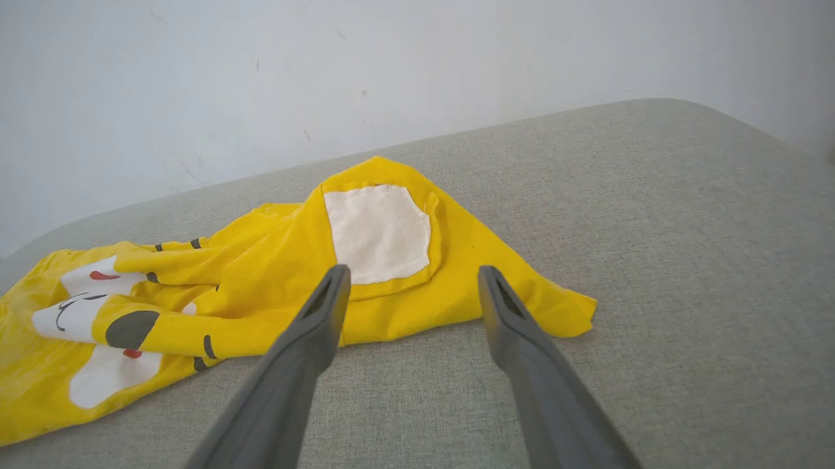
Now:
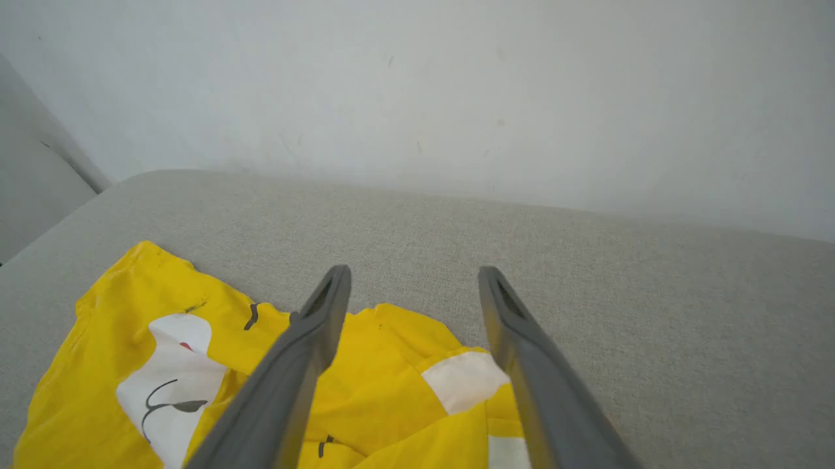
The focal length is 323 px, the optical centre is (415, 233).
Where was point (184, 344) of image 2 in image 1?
[93, 272]
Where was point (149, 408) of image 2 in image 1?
[61, 308]
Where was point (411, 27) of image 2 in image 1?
[264, 30]
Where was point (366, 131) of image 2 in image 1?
[257, 133]
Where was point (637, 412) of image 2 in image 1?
[465, 203]
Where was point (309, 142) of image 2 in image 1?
[210, 161]
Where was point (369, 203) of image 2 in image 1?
[262, 173]
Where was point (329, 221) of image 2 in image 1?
[226, 191]
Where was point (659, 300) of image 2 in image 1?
[484, 150]
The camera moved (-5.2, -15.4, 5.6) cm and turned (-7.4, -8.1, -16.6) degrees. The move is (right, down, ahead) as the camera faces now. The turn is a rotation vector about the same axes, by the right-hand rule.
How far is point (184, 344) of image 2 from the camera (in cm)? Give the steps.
Same point in image 1: (93, 272)
Lens distortion: too large to triangulate
Depth by eye ~ 23.4 cm
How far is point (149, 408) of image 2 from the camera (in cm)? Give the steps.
Same point in image 1: (61, 308)
Lens distortion: too large to triangulate
Depth by eye ~ 19.2 cm
